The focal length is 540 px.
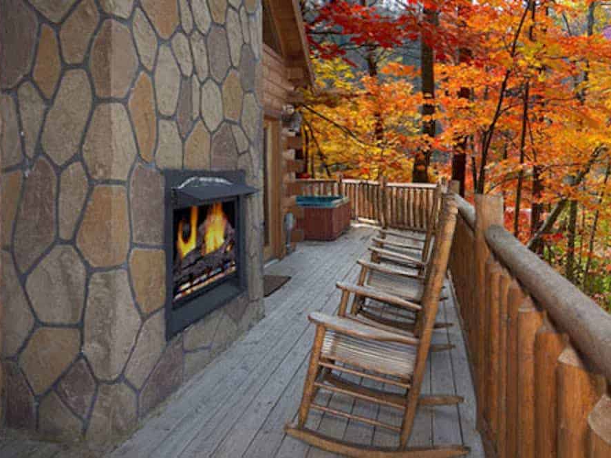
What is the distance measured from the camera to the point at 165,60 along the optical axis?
109 inches

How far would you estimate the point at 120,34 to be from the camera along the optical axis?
2374 millimetres

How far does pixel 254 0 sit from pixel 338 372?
2.75 metres

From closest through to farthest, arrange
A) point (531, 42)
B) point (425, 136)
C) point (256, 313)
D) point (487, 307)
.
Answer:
point (487, 307)
point (256, 313)
point (531, 42)
point (425, 136)

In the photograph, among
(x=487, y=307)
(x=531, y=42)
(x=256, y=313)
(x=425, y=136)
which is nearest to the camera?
(x=487, y=307)

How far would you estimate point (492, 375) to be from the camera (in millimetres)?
2085

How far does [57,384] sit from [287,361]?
1.44 metres

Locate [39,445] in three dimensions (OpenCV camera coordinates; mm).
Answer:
(-1184, 967, 2402)

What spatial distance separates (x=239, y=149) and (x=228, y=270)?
86 cm

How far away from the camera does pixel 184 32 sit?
297 cm

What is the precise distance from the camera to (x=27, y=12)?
7.89 feet

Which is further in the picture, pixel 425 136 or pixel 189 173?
pixel 425 136

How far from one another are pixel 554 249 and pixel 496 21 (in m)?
6.96

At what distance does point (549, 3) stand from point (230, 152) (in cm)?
564

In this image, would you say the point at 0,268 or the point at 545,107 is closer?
the point at 0,268

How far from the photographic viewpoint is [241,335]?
390 centimetres

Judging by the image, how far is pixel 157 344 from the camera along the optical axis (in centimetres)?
275

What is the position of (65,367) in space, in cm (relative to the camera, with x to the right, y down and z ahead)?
(-109, 63, 245)

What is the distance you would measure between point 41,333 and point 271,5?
16.6 feet

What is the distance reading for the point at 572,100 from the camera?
794cm

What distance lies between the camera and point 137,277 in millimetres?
2569

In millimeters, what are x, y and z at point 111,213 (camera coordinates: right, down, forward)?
(-853, -68, 2374)
